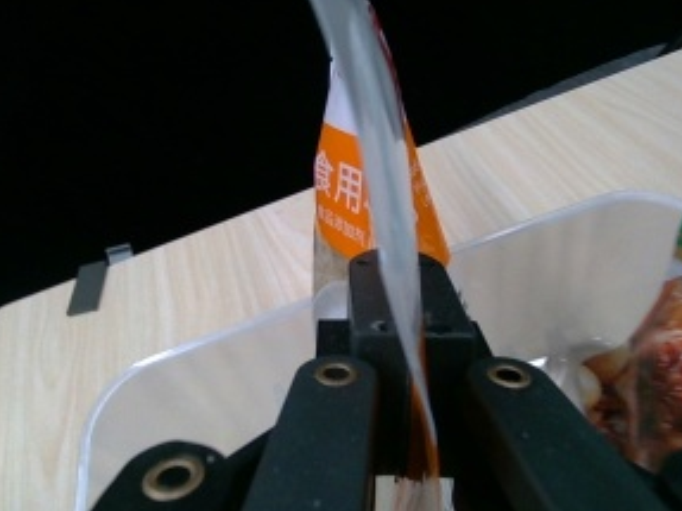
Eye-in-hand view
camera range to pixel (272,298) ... 324mm
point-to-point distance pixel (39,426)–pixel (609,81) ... 459mm
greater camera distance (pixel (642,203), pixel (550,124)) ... Pixel (550,124)
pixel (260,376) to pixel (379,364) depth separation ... 137mm
